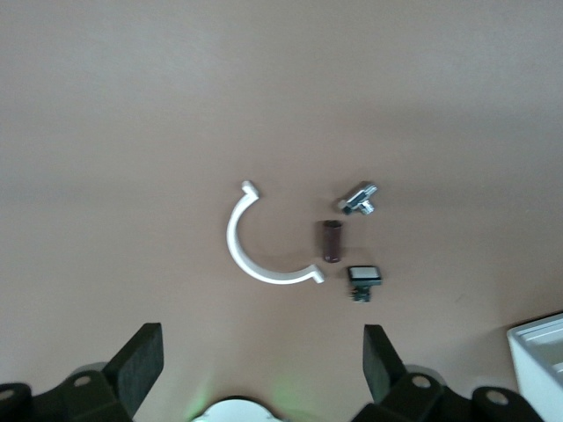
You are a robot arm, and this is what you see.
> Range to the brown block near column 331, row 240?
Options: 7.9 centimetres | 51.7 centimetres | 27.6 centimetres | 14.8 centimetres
51.7 centimetres
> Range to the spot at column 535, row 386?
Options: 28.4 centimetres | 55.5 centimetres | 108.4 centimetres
55.5 centimetres
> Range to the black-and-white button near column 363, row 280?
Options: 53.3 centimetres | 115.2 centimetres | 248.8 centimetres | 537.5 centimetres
53.3 centimetres
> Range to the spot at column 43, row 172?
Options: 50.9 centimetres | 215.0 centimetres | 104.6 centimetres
50.9 centimetres
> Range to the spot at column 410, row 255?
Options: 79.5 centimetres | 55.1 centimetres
55.1 centimetres
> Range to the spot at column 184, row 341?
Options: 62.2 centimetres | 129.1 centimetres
62.2 centimetres
